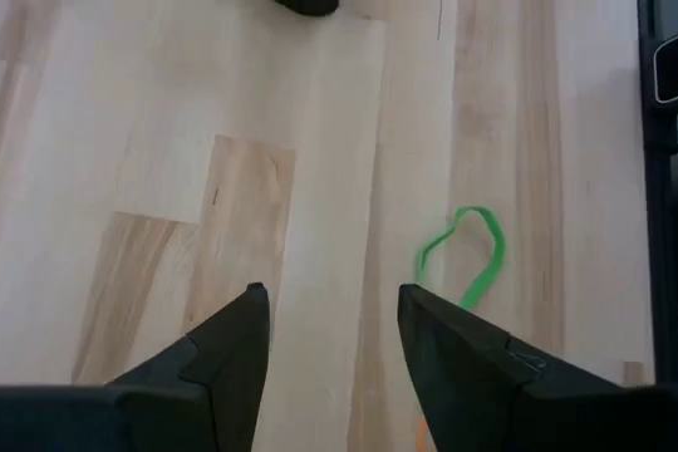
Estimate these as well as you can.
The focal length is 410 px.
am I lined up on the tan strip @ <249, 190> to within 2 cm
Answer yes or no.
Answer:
No.
